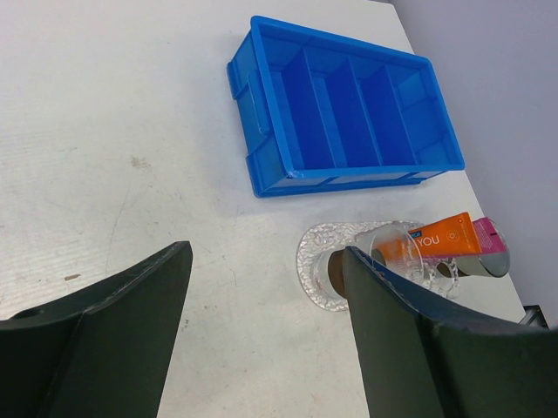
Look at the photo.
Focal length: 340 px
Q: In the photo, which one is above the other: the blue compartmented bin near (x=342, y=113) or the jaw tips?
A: The blue compartmented bin near (x=342, y=113).
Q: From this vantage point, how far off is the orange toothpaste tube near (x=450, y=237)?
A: Roughly 38.5 centimetres.
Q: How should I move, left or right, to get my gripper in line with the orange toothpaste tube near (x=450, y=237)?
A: Right.
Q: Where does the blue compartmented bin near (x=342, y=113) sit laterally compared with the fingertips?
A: 9.7 centimetres right.
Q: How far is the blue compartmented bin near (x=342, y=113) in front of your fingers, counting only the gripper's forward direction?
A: Roughly 36.1 centimetres.
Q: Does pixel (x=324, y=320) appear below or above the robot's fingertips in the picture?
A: Below.
